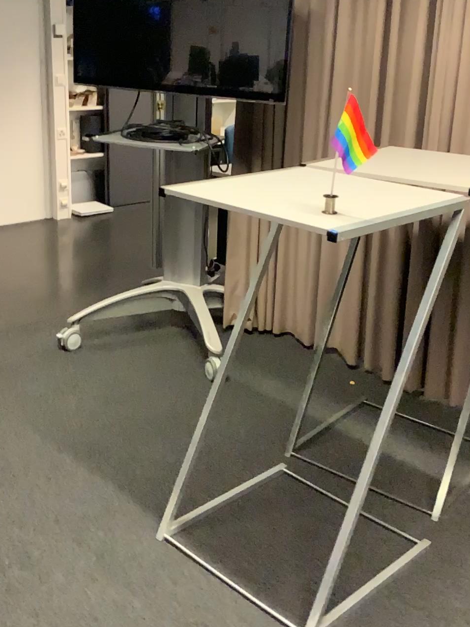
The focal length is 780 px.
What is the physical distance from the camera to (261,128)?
371 centimetres

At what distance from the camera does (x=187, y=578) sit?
7.58 ft

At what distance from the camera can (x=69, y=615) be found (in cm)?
215

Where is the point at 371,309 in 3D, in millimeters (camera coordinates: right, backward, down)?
(589, -3400, -20)

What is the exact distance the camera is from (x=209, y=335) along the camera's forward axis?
3.43m

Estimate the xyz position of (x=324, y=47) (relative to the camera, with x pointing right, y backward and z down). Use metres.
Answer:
(0.41, -3.51, -1.22)

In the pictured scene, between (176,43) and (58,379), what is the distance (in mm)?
1593

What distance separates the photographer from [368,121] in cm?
338

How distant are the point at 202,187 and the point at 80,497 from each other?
3.87 feet

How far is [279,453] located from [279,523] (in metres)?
0.40

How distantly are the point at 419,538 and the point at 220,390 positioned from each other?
3.84 ft

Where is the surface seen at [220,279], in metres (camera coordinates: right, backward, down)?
(-0.07, -4.01, -0.17)

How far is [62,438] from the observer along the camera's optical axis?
3.00 m

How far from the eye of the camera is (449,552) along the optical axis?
2.47m

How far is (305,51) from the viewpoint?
11.9 ft

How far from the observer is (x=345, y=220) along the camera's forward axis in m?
1.84

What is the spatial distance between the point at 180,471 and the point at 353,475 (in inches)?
26.7
